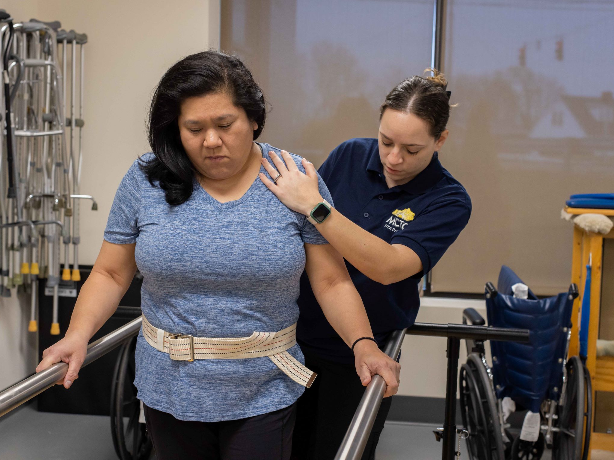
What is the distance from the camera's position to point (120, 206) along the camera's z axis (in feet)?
3.64

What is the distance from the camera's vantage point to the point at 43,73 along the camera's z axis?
287 centimetres

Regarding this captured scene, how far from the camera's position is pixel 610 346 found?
268cm

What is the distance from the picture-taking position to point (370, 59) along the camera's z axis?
3249mm

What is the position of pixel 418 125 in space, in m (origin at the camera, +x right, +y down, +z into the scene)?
(0.25, -0.24, 1.37)

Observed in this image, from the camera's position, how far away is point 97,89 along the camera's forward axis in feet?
10.3

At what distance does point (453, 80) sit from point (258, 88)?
2.30 meters

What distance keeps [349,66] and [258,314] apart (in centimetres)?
244

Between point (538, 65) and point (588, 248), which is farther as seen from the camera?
point (538, 65)

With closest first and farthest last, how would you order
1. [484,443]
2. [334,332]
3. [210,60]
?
[210,60], [334,332], [484,443]

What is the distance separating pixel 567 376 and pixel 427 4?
6.45 feet

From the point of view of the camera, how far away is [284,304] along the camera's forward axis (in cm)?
111

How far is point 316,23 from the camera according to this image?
3.25 meters

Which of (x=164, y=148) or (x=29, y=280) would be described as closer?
(x=164, y=148)

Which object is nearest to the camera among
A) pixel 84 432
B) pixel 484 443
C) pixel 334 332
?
pixel 334 332

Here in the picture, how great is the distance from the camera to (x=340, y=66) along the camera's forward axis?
3271mm

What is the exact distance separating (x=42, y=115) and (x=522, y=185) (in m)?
2.46

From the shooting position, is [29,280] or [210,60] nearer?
[210,60]

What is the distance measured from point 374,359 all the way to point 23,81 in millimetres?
2357

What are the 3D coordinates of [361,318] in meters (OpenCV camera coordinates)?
(0.11, 0.17, 1.17)

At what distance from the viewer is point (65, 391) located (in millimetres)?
3233

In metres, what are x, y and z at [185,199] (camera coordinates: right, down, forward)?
(-0.22, -0.06, 1.09)

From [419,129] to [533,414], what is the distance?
62.3 inches
